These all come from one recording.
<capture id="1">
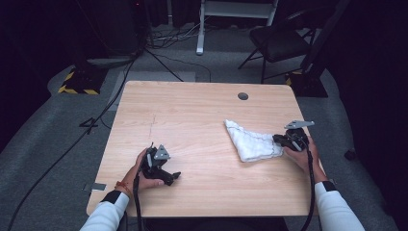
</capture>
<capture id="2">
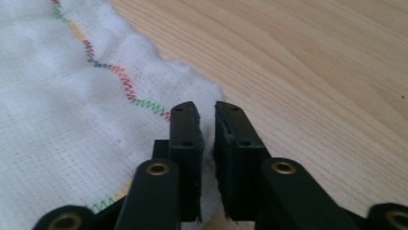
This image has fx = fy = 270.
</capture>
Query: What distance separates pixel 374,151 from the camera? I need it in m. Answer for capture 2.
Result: Roughly 0.134 m.
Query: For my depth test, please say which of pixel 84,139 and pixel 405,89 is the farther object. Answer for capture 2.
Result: My answer is pixel 405,89.
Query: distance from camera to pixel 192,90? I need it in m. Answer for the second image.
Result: Its depth is about 0.116 m.
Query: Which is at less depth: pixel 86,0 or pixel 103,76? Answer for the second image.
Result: Closer: pixel 103,76
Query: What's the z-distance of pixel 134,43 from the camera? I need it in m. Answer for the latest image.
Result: Its depth is about 0.129 m.
